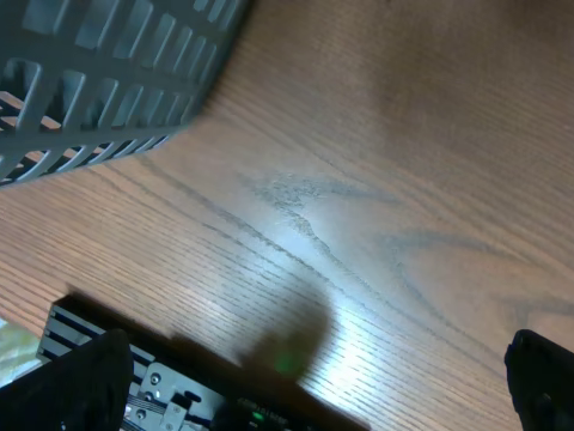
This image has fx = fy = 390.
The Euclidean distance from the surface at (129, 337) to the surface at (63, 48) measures 0.276 metres.
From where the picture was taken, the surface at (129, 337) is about 0.357 metres away.
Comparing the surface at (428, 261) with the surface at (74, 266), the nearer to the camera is the surface at (428, 261).
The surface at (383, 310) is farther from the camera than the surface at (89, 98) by 0.134 metres.
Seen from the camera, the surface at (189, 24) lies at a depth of 0.220 metres.
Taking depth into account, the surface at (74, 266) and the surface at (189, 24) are 0.254 metres apart.
